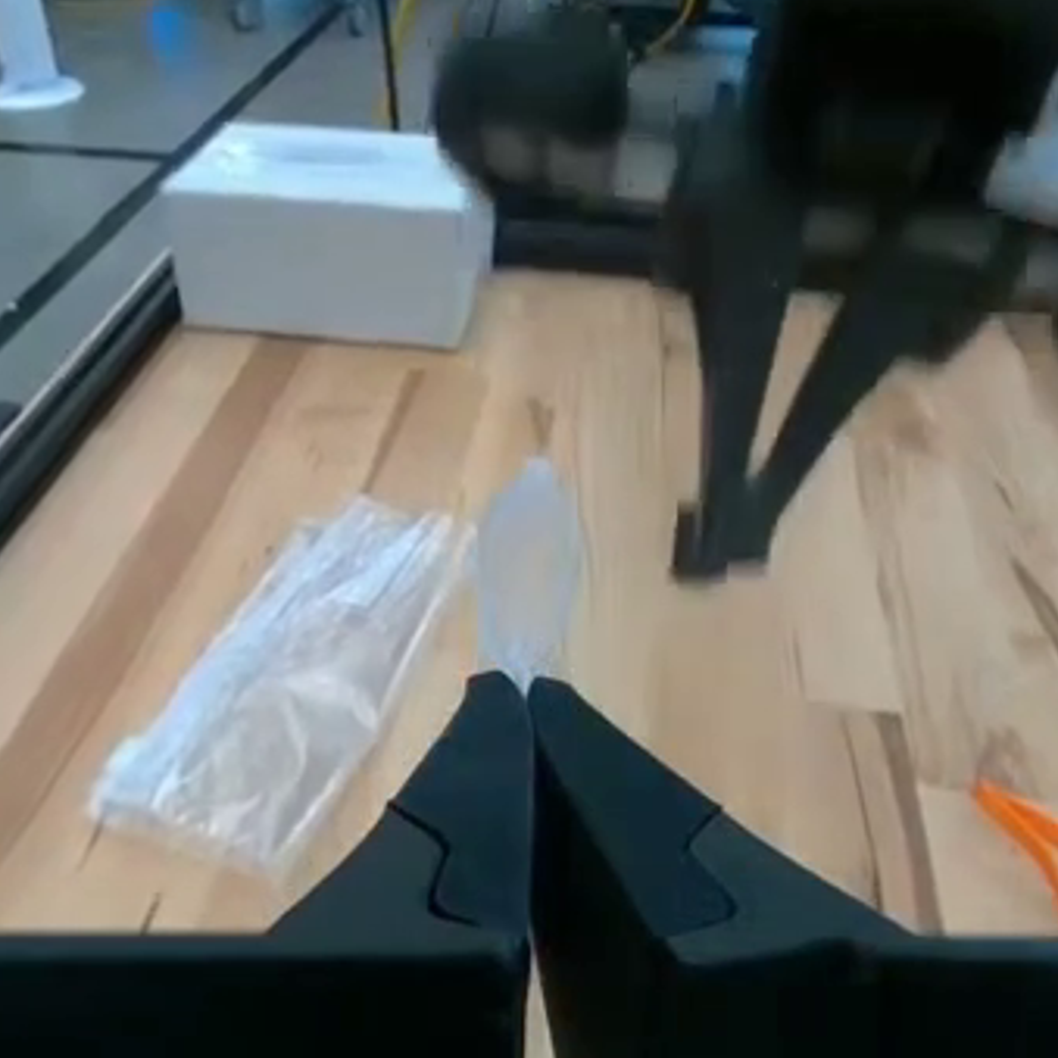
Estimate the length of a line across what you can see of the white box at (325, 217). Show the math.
Physical size ≈ 11.9 cm
Opposite edges: (315, 336), (333, 128)
Size in the image = √((333 − 315)² + (336 − 128)²) = 209 px
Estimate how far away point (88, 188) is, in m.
2.636
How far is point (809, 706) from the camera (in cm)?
36.0
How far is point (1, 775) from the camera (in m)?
0.340
